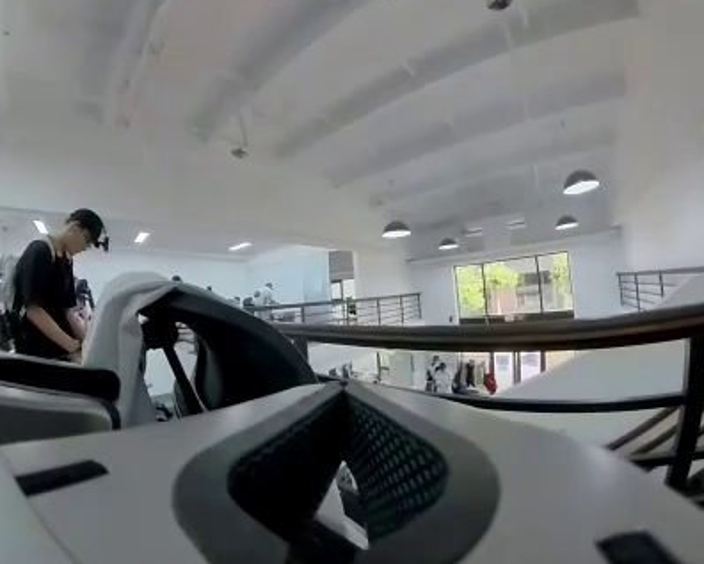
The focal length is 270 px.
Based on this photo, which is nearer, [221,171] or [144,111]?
[144,111]

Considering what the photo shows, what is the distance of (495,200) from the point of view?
16.799 ft

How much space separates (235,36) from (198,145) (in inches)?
77.34

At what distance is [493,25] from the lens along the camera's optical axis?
1844mm

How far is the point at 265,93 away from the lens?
9.031ft

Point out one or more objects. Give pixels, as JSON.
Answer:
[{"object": "dark railing", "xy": [607, 330]}, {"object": "draped chair", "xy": [152, 326]}]

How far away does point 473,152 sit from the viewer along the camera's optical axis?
3.960 metres

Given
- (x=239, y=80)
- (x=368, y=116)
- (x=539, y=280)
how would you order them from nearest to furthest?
(x=239, y=80)
(x=368, y=116)
(x=539, y=280)

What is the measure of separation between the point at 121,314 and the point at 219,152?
449.2cm

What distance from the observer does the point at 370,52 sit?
230.1cm

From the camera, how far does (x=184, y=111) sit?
268.7cm

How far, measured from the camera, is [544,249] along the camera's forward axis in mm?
5195

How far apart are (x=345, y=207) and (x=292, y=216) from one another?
1.195 metres

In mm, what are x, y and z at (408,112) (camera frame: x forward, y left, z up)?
(3288, -798, 2341)

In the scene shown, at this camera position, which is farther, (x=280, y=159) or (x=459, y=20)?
(x=280, y=159)

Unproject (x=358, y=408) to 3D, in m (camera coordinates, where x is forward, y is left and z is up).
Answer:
(0.095, -0.002, -0.046)

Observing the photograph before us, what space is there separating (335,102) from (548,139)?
339.5 centimetres

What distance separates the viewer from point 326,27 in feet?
6.344
